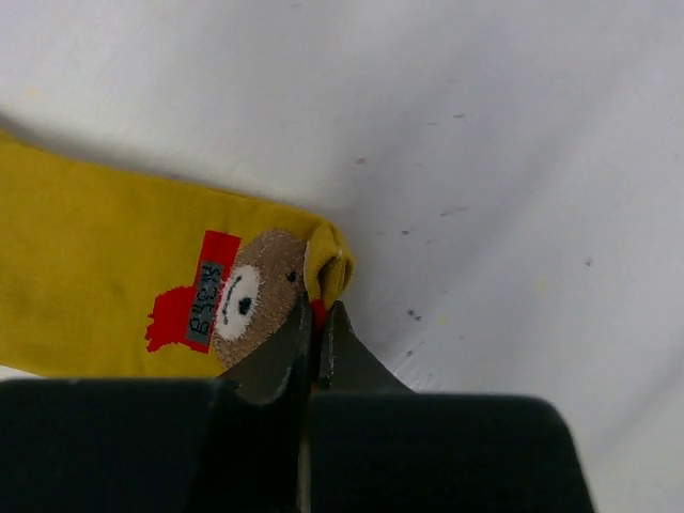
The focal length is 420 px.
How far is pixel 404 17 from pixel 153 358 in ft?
0.489

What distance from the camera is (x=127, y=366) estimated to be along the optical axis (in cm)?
14.8

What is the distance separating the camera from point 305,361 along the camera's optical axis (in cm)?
9.1

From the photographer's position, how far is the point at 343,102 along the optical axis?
0.149 m

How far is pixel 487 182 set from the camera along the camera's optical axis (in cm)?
15.8

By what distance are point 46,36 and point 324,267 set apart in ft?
0.394

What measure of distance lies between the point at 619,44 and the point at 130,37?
0.573 ft

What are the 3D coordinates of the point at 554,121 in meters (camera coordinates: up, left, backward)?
(0.052, -0.080, -0.156)

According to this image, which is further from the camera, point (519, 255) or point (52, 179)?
point (519, 255)

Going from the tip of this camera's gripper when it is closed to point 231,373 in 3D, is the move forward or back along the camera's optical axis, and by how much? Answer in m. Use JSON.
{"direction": "back", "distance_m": 0.067}

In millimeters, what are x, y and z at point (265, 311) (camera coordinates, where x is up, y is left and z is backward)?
(-17, 24, -136)

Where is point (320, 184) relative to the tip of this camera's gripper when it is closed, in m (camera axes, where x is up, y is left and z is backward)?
(0.045, 0.002, -0.004)

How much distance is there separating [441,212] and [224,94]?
8.9 cm

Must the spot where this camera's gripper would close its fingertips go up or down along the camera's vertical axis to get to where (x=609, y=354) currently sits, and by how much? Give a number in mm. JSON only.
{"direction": "down", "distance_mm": 23}

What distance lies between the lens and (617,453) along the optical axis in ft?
0.607

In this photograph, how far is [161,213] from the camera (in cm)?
14.3

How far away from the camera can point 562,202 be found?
162mm

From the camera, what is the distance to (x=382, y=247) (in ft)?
0.524

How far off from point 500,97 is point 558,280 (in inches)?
2.97

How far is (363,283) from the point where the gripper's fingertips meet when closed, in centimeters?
2.1

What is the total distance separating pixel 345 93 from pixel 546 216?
0.090 m

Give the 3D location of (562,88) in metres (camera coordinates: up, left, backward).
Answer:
(0.064, -0.083, -0.154)

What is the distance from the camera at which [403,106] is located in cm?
15.1

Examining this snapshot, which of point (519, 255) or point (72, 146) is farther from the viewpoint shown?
point (519, 255)
